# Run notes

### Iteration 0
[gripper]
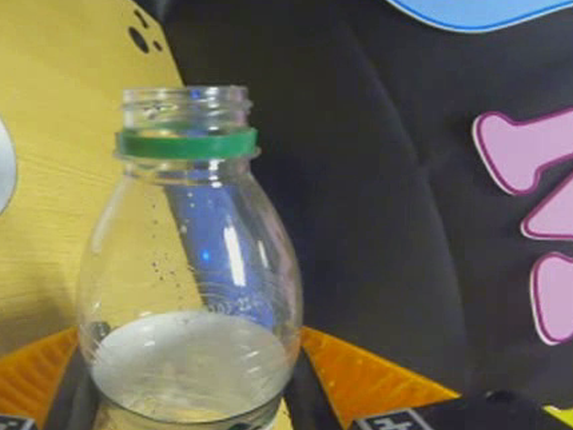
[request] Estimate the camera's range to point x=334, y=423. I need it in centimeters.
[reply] roughly 9.2 cm

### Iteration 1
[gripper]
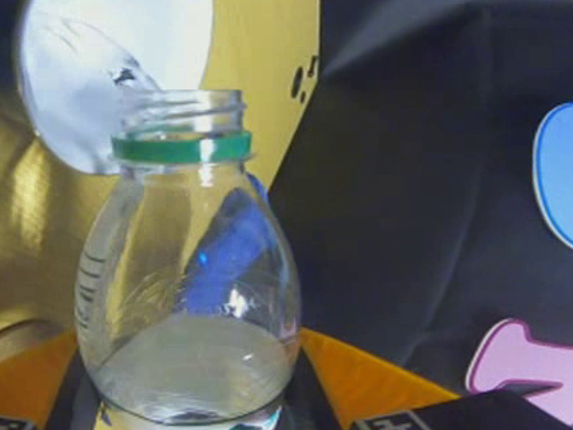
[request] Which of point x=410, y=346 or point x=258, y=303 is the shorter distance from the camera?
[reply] point x=258, y=303
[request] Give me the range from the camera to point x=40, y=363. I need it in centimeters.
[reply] roughly 10.3 cm
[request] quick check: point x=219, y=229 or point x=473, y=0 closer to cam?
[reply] point x=219, y=229
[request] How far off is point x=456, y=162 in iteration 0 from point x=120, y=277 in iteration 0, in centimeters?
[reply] roughly 50.1 cm
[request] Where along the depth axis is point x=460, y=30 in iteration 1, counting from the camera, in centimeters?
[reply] roughly 60.9 cm

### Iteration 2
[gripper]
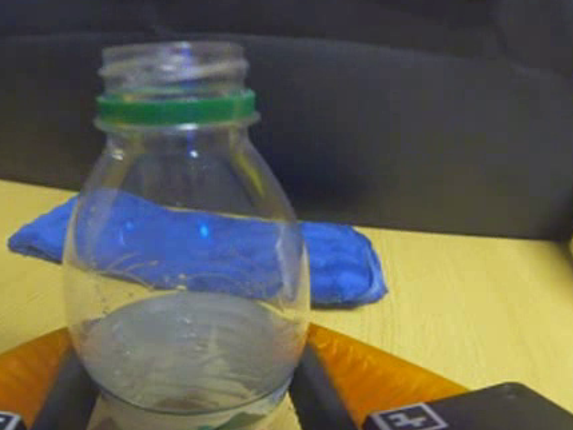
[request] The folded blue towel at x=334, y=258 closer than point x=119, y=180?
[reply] no
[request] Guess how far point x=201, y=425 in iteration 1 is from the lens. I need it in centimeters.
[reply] roughly 10.3 cm
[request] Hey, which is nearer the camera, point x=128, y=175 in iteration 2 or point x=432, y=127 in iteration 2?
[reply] point x=128, y=175 in iteration 2
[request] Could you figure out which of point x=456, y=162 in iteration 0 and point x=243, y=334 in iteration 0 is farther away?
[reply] point x=456, y=162 in iteration 0
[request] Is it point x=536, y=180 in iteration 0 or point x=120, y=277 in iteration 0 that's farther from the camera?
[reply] point x=536, y=180 in iteration 0
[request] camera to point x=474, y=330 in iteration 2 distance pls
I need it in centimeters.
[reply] roughly 30.6 cm
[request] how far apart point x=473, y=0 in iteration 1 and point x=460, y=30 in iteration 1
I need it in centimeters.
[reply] roughly 7.4 cm
